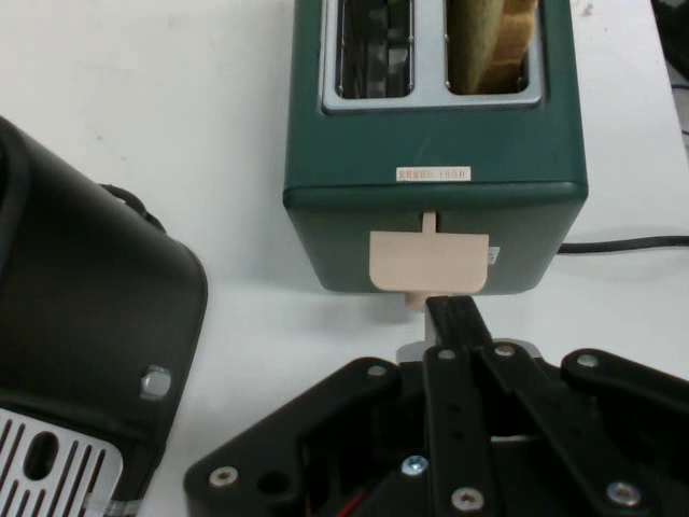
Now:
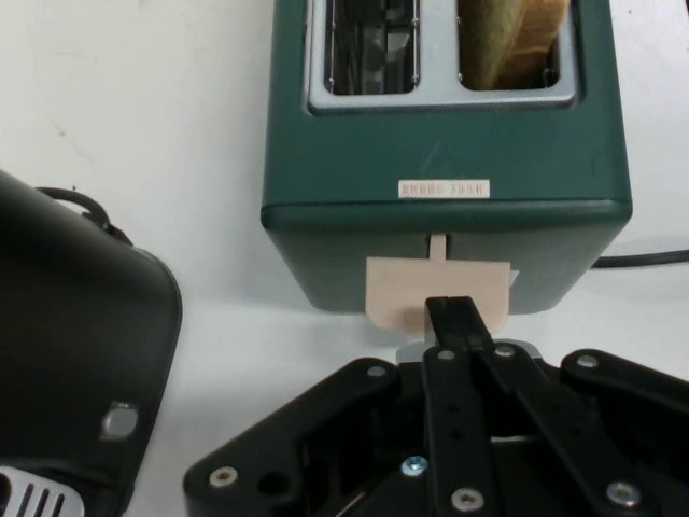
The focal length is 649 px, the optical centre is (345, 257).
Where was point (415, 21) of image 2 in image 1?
[410, 38]
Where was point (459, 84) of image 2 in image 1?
[447, 90]
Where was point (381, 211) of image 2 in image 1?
[382, 192]
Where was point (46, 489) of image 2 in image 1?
[89, 445]
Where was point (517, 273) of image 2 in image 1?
[498, 249]
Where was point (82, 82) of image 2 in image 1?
[117, 92]
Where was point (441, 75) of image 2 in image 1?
[432, 83]
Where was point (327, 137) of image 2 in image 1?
[338, 133]
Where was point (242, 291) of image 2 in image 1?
[260, 276]
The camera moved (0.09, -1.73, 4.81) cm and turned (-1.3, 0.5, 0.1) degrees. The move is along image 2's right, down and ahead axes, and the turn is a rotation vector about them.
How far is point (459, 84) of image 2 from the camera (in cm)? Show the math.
Same point in image 1: (447, 90)
Lens distortion: small
With the camera's turn undone = (447, 90) rotated by (1.3, -0.5, -0.1) degrees = (442, 74)
Shift in x = 442 - 459 = -17 px
Pixels from centre = 442 - 345 = 97 px
Depth = (focal length × move right - pixels from centre × move ahead) / shift = (649 × 0.09 - 97 × 4.81) / (-17) = (58.41 - 466.57) / (-17) = -408.16 / (-17) = 24.0 cm
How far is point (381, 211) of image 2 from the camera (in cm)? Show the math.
Same point in image 1: (382, 192)
Lens distortion: small
With the camera's turn undone = (382, 192) rotated by (1.3, -0.5, -0.1) degrees = (376, 177)
Shift in y = 177 - 211 = -34 px
Pixels from centre = 177 - 257 = -80 px
Depth = (focal length × move down - pixels from centre × move ahead) / shift = (649 × (-1.73) - (-80) × 4.81) / (-34) = (-1122.77 - (-384.8)) / (-34) = -737.97 / (-34) = 21.7 cm
